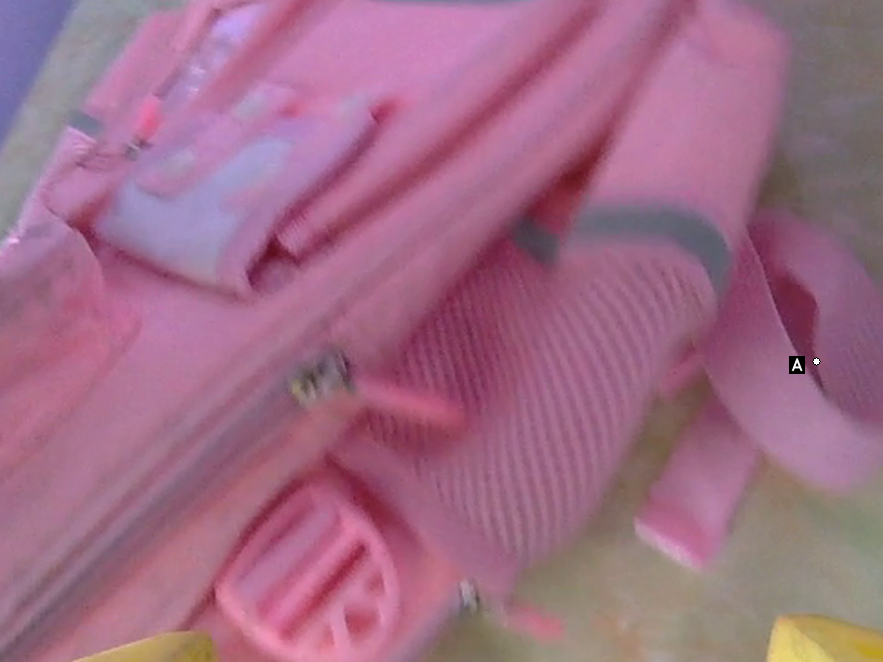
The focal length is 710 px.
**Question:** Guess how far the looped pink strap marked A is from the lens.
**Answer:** Its depth is about 187mm.

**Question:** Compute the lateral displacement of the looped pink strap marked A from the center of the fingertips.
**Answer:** Approximately 88mm right.

